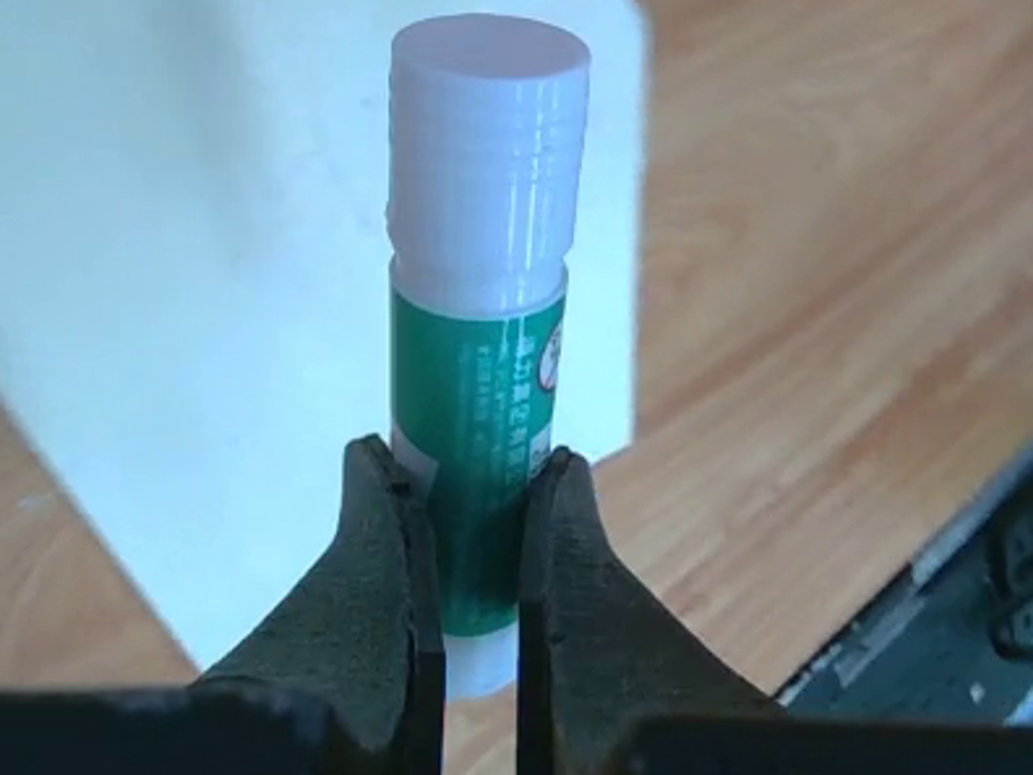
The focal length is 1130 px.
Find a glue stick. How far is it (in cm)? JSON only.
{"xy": [486, 71], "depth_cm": 10.3}
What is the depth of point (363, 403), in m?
0.269
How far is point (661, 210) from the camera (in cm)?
32.1
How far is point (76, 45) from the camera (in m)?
0.215
